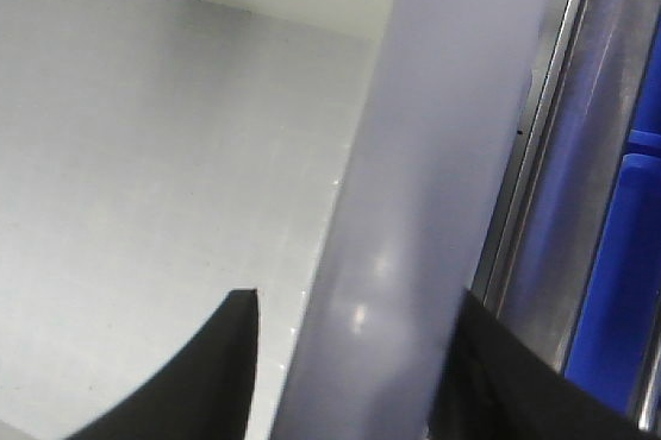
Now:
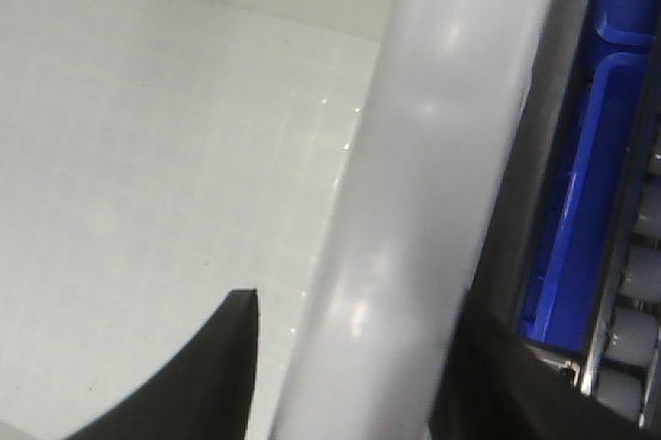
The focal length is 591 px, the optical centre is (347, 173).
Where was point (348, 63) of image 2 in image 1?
hidden
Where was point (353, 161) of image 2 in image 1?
moved
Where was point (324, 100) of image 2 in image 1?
hidden
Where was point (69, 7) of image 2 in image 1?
[67, 117]
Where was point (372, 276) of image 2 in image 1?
moved
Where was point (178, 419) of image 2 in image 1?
on the gripper
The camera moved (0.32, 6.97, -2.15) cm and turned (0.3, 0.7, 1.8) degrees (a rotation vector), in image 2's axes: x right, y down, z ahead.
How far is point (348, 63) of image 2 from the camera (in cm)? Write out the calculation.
Match in image 1: hidden, so can't triangulate
Depth by eye ≈ 29.4 cm
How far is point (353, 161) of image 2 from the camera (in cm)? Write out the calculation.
Match in image 1: it moved, so can't triangulate
Depth by eye ≈ 8.1 cm
